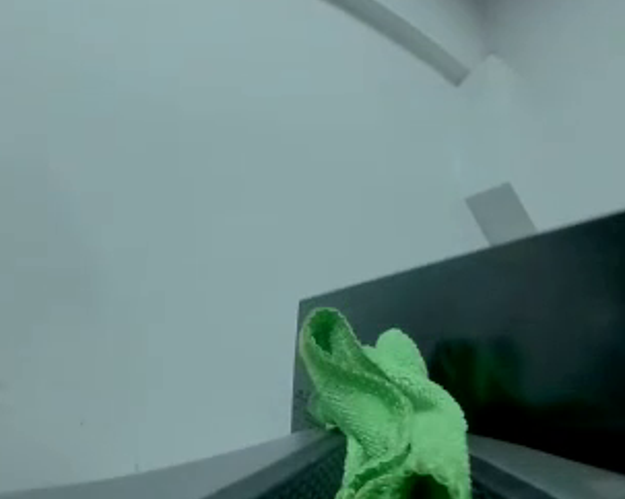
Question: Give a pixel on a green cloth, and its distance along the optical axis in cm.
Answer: (382, 483), 7cm

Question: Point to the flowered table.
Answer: No flowered table in view, so I can't say.

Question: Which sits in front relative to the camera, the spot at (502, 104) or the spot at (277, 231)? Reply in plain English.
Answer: It's the spot at (277, 231).

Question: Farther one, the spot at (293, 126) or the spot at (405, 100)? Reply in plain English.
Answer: the spot at (405, 100)

